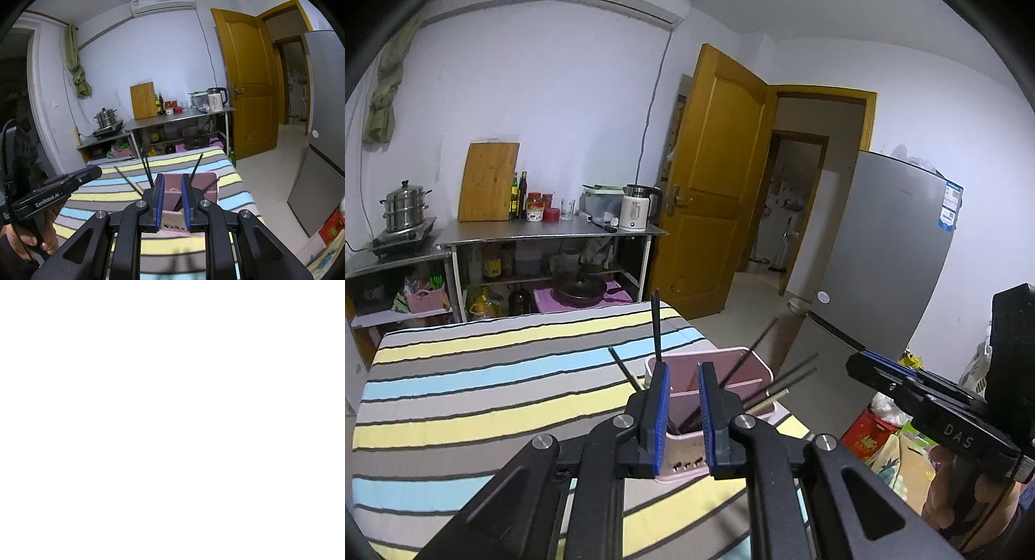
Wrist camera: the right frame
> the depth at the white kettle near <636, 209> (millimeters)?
1252 mm
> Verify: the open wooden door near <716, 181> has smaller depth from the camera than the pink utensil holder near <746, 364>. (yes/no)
No
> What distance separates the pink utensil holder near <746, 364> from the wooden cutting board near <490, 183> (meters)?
1.480 m
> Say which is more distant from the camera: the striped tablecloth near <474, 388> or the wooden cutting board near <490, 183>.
The wooden cutting board
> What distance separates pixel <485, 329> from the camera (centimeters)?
43.6 cm
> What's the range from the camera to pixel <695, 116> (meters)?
1.260 m
